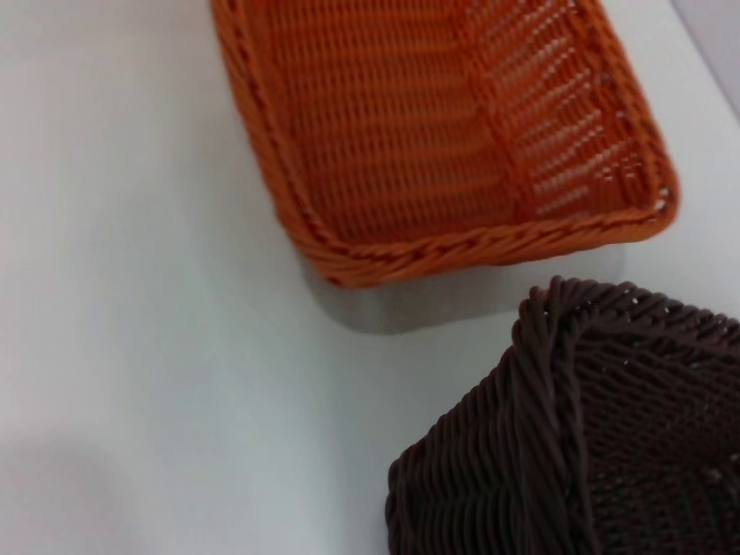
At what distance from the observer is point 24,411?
310 millimetres

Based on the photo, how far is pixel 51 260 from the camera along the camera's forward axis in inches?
13.23

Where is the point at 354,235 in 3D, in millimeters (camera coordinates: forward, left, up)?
(373, 13, 23)

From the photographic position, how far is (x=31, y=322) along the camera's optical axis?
12.75 inches

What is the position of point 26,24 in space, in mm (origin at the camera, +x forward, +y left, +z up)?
(375, 187, 135)

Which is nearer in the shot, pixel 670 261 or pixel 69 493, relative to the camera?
pixel 69 493

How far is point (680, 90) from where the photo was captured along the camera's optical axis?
0.511 metres

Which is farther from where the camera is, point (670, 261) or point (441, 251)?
point (670, 261)

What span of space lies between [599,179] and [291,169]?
0.595 feet

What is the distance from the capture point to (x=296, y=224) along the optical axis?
0.912 feet

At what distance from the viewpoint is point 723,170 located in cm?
49.5

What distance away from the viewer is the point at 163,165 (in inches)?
14.59

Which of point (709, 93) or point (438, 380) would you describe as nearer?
point (438, 380)

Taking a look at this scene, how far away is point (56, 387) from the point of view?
317 millimetres

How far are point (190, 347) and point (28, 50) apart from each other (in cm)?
18.1

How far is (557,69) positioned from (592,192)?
77 mm

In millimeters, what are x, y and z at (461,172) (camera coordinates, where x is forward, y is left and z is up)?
(412, -50, 63)

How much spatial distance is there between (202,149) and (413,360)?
16.1 cm

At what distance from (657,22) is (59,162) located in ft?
1.416

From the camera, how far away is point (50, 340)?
323mm

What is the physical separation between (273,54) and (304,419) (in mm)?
208
